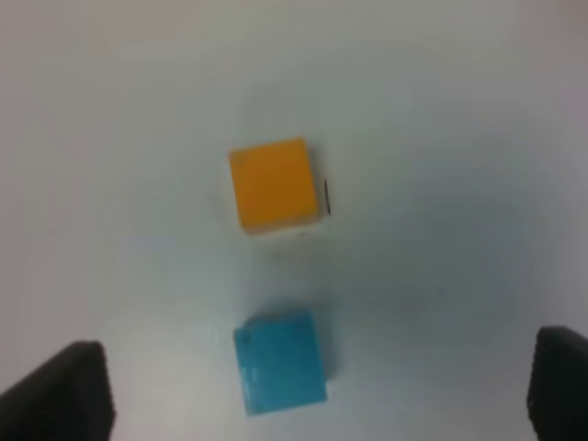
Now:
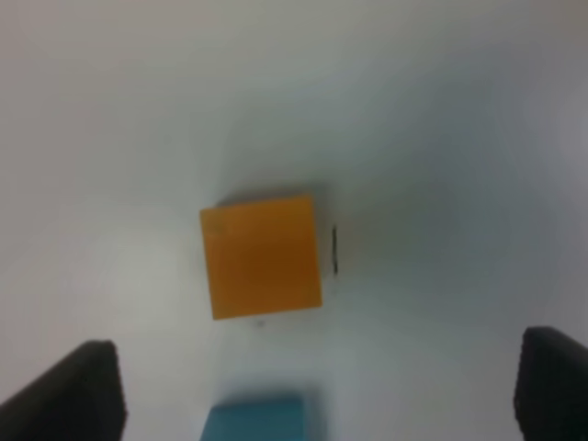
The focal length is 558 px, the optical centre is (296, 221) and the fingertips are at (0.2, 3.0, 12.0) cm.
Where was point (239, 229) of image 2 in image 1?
[256, 161]
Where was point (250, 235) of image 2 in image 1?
[264, 165]
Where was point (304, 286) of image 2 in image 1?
[304, 198]
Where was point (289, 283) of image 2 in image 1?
[294, 197]
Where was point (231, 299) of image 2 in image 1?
[253, 210]
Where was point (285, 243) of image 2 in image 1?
[289, 169]
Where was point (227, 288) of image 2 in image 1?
[249, 203]
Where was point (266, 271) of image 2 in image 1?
[277, 189]
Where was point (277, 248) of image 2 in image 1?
[283, 173]
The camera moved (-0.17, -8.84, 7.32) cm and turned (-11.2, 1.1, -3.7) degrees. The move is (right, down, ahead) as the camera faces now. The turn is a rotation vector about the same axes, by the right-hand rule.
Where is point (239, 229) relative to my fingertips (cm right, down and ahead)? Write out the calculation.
In image 1: (256, 161)
Lens distortion: small
With the camera's turn undone = (256, 161) rotated by (11.2, -1.1, 3.7) degrees = (251, 44)
Parallax in y = 44 - 229 = -185 px
Pixels from centre = 44 - 221 = -177 px
Depth = (focal length * move down - pixels from centre * move ahead) / parallax = (558 * (-8.84) - (-177) * 7.32) / (-185) = (-4932.72 - (-1295.64)) / (-185) = -3637.08 / (-185) = 19.7 cm
Right of the camera = (x - centre x) * depth / focal length = (239 - 296) * 19.7 / 558 = -2.0 cm
Down from the camera = (y - centre y) * depth / focal length = (229 - 221) * 19.7 / 558 = 0.3 cm
From the fingertips = (right, down, depth) - fingertips = (-2.0, 0.3, 19.7) - (0.2, 3.0, 12.0) = (-2.2, -2.7, 7.7) cm
If I closed now, would that point be between the fingertips? no
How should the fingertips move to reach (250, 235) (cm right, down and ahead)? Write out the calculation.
In image 1: (264, 165)
Lens distortion: small
With the camera's turn undone = (264, 165) rotated by (11.2, -1.1, 3.7) degrees = (259, 49)
Parallax in y = 49 - 235 = -186 px
Pixels from centre = 49 - 221 = -172 px
Depth = (focal length * move down - pixels from centre * move ahead) / parallax = (558 * (-8.84) - (-172) * 7.32) / (-186) = (-4932.72 - (-1259.04)) / (-186) = -3673.68 / (-186) = 19.8 cm
Right of the camera = (x - centre x) * depth / focal length = (250 - 296) * 19.8 / 558 = -1.6 cm
Down from the camera = (y - centre y) * depth / focal length = (235 - 221) * 19.8 / 558 = 0.5 cm
From the fingertips = (right, down, depth) - fingertips = (-1.6, 0.5, 19.8) - (0.2, 3.0, 12.0) = (-1.8, -2.5, 7.8) cm
If I closed now, would that point be between the fingertips? no
